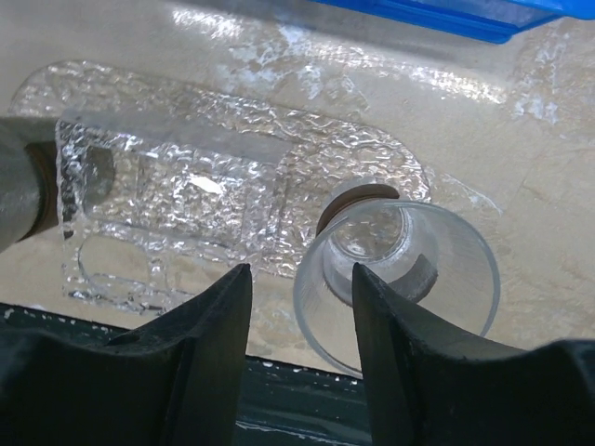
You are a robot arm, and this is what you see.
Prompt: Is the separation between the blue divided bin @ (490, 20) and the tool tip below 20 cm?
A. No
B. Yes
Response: B

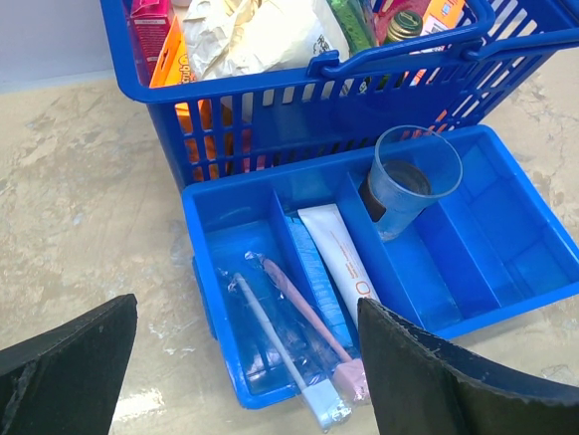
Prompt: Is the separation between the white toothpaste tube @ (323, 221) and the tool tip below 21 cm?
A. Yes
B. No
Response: B

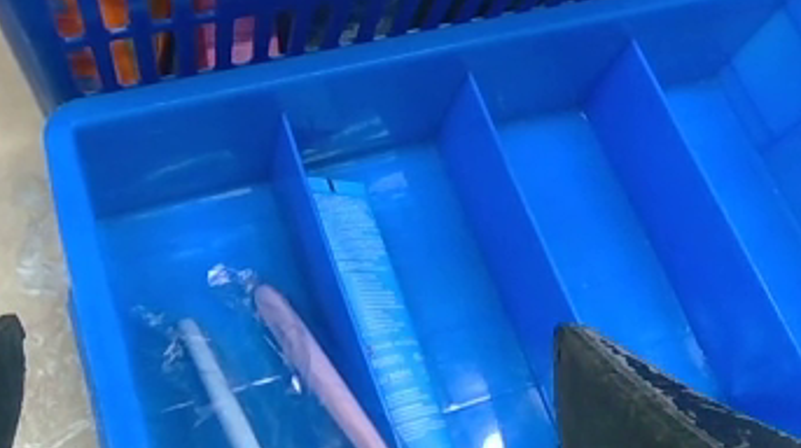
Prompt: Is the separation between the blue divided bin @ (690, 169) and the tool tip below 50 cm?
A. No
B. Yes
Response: B

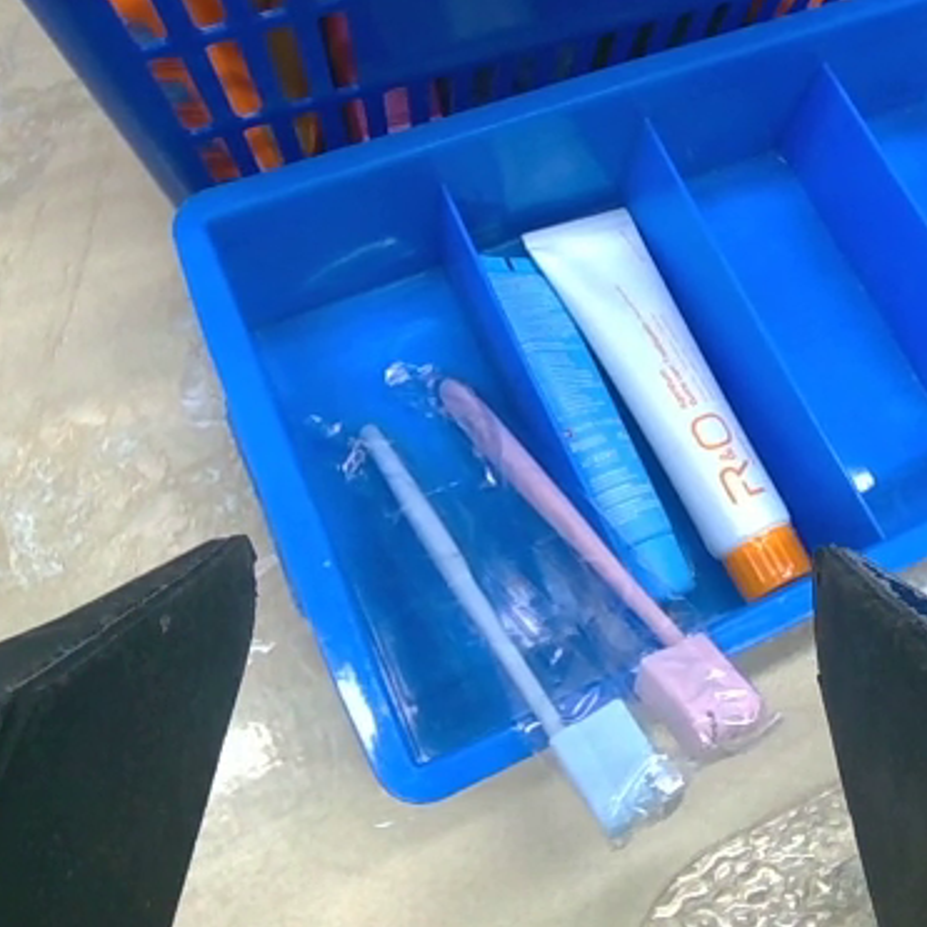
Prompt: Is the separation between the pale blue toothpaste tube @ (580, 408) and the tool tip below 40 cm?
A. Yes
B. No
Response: A

